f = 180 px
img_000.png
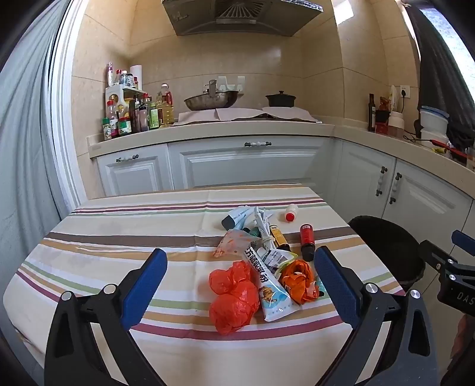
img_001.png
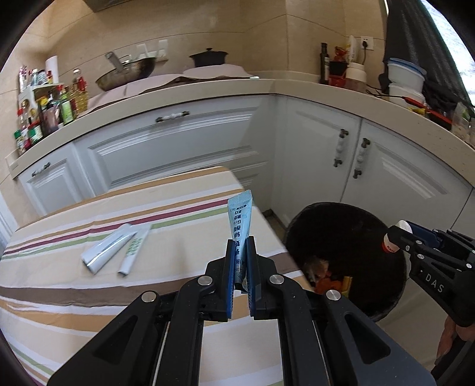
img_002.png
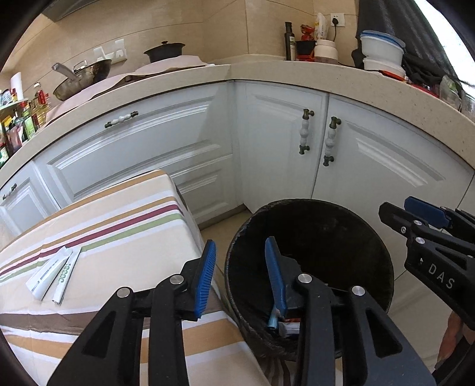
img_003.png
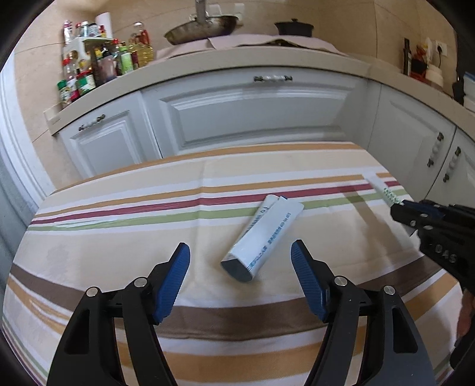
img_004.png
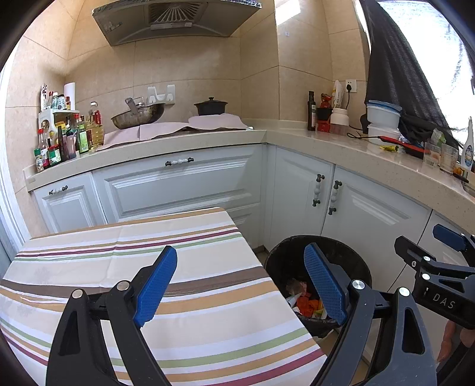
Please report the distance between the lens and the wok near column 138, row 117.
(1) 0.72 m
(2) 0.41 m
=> 1
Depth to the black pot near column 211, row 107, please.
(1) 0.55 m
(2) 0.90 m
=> 2
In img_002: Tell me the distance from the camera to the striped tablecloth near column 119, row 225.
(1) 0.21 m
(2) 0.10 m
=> 1
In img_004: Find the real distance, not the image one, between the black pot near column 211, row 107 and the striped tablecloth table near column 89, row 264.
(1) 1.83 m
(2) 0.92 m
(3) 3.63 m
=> 2
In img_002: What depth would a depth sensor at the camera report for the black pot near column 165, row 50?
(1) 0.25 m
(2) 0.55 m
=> 2
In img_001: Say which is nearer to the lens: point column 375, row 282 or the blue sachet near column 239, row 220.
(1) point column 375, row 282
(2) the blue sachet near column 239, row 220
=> 2
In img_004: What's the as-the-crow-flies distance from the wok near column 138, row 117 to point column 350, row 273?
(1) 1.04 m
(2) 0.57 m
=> 1
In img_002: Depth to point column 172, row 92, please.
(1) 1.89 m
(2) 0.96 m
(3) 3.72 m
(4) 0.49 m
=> 4
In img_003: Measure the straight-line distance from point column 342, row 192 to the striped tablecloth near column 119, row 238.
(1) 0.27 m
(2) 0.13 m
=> 1
